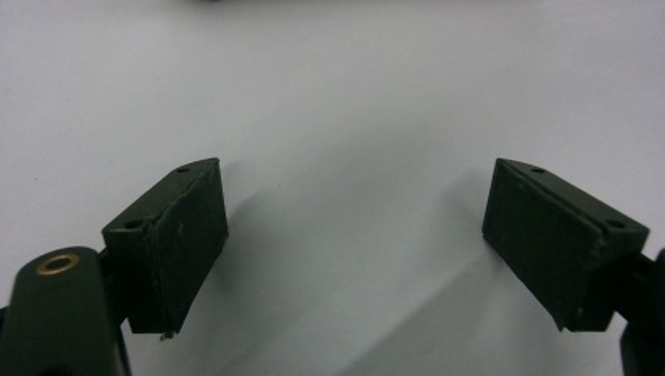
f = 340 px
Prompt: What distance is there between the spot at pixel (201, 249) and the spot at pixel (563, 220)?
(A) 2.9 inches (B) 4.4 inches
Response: (A) 2.9 inches

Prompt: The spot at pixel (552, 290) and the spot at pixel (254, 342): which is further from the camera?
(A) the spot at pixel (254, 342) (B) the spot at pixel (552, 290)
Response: (A) the spot at pixel (254, 342)

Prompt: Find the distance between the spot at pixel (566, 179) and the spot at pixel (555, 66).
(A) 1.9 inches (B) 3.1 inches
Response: (A) 1.9 inches

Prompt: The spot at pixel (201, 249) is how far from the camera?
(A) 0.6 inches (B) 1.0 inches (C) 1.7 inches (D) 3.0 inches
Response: (D) 3.0 inches

